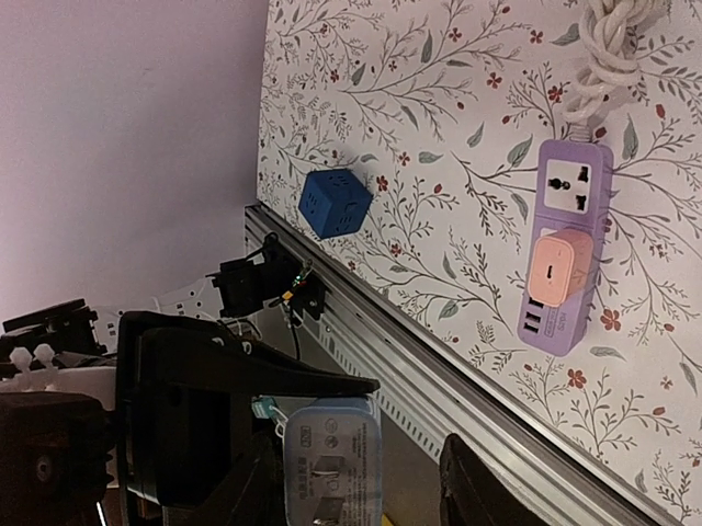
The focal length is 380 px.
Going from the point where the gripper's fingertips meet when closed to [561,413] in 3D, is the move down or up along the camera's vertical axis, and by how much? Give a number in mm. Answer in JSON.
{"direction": "down", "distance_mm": 85}

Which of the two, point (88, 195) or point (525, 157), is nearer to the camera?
point (525, 157)

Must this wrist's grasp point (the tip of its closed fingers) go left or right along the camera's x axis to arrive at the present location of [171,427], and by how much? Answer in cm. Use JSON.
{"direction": "left", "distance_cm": 7.1}

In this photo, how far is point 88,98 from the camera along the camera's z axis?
1.565 ft

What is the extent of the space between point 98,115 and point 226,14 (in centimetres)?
28.8

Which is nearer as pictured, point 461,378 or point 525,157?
point 525,157

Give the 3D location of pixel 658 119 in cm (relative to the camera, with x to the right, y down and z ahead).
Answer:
(20.4, -9.4, 18.0)

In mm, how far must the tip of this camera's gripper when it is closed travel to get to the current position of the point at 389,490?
564

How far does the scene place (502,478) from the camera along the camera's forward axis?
34.7 cm

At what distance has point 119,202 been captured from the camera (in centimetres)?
59.9

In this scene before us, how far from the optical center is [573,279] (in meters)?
0.20

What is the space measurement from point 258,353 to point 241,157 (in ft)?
2.06

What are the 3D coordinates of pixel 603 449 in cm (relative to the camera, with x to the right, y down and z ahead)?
(22.0, 16.6, 24.9)

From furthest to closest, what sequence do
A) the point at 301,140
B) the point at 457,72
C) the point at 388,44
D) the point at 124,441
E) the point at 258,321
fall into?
1. the point at 258,321
2. the point at 301,140
3. the point at 388,44
4. the point at 457,72
5. the point at 124,441

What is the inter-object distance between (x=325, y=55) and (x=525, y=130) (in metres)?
0.31

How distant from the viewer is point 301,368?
152 millimetres

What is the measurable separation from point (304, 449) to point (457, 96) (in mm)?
315

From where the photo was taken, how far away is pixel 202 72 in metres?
0.58

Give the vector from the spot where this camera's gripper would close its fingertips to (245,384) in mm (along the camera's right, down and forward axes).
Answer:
(-38, -10, 28)

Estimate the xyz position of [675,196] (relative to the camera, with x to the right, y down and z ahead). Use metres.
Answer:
(0.214, -0.043, 0.183)

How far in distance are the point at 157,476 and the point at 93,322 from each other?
15.65 inches

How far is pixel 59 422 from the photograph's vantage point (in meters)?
0.07

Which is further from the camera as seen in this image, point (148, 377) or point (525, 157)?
point (525, 157)

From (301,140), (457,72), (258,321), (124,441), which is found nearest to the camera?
(124,441)

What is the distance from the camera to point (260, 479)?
77mm

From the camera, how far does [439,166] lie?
348 millimetres

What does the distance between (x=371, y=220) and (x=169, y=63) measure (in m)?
0.46
